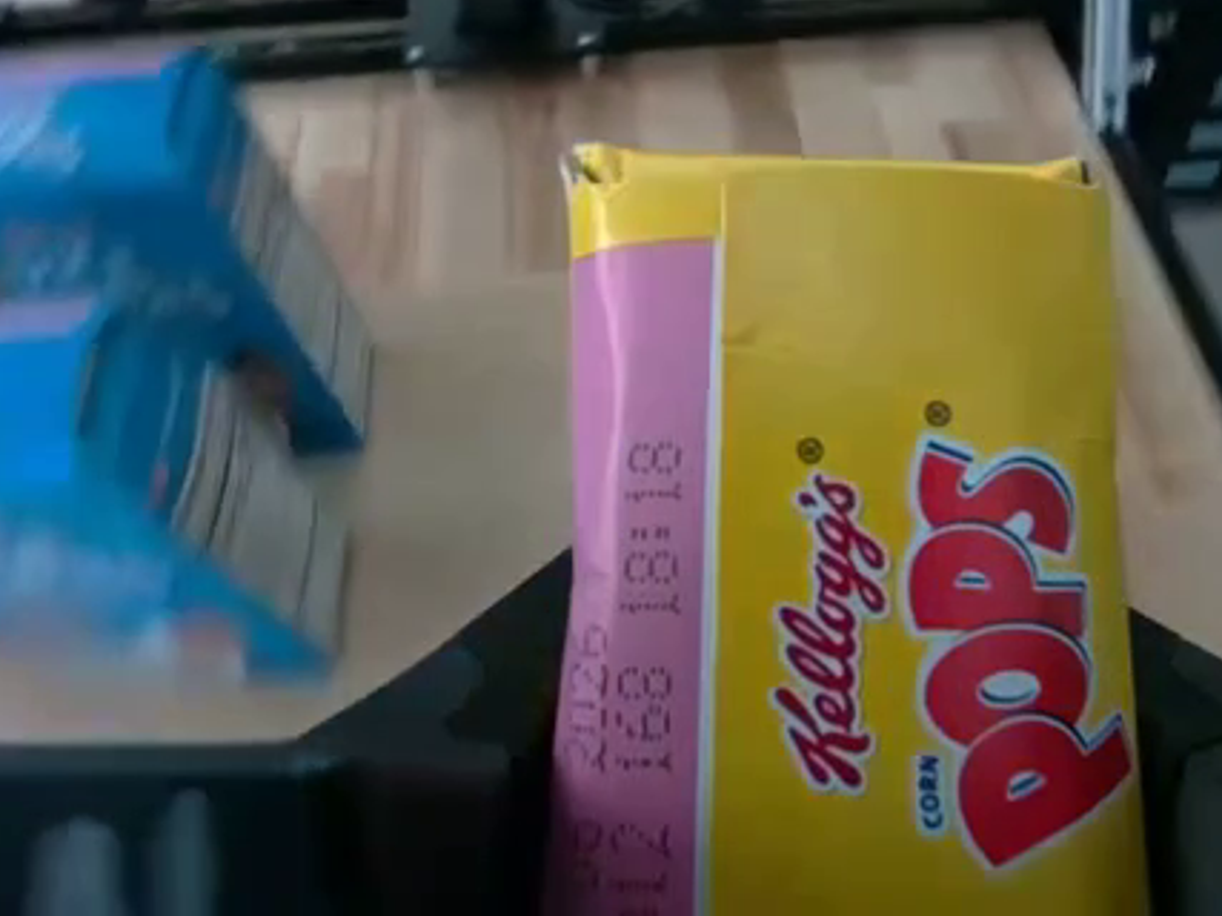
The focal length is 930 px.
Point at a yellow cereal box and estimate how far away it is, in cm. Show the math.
Location: (845, 717)
Edge pixels: (576, 530), (1117, 530)
Size in pixels = 1117 - 576 = 541 px
Physical size ~ 3.8 cm
Depth = focal length * physical size / size in pixels = 930 * 3.8 / 541 = 6.5 cm
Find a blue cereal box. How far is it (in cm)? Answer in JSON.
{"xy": [58, 490], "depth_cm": 15.9}
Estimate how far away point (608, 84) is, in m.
0.60
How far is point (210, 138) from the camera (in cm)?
21.4
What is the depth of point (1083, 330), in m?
0.07
